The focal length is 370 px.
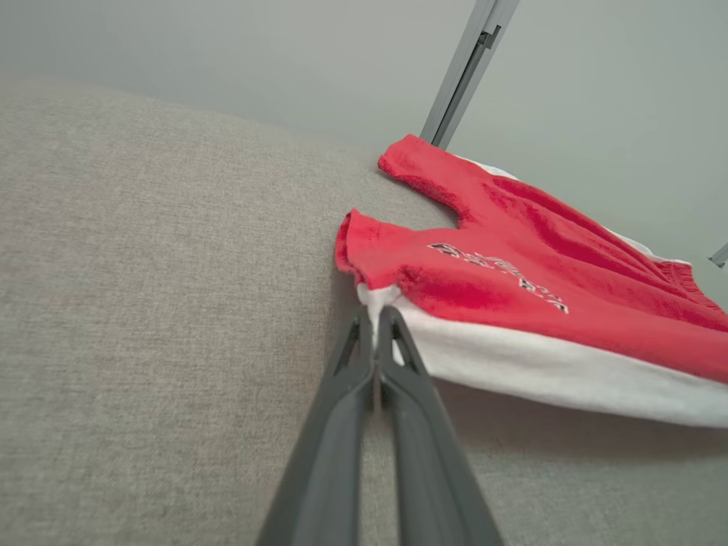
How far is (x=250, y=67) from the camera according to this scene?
581mm

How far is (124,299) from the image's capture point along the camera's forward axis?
15.6 centimetres

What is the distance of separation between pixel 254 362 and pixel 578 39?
770mm

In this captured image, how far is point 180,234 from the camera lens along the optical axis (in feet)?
0.636

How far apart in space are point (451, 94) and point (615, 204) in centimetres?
52.6

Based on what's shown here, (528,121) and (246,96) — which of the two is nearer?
(246,96)

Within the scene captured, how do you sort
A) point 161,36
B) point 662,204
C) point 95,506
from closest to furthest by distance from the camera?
point 95,506
point 161,36
point 662,204

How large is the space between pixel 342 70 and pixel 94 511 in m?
0.635

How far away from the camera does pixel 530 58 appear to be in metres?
0.639

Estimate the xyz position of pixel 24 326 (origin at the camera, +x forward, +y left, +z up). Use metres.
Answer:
(0.135, 0.122, -0.019)

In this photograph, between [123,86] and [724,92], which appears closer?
[123,86]

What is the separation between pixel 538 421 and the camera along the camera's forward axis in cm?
17.6

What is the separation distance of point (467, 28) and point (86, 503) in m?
0.715

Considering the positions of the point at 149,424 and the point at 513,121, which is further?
the point at 513,121

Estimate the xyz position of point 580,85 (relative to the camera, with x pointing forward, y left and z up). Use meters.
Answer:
(0.679, -0.406, 0.353)

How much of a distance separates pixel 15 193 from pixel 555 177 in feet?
2.886

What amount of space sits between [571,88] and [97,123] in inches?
29.53

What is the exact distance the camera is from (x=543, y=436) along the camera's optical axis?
0.170 meters

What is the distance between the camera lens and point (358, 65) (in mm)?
602

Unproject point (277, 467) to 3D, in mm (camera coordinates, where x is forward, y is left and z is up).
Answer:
(127, 30, -67)

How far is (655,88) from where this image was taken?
0.697m

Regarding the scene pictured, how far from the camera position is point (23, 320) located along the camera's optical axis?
0.449 ft

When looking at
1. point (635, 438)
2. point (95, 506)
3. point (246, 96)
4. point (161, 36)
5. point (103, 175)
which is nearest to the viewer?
point (95, 506)
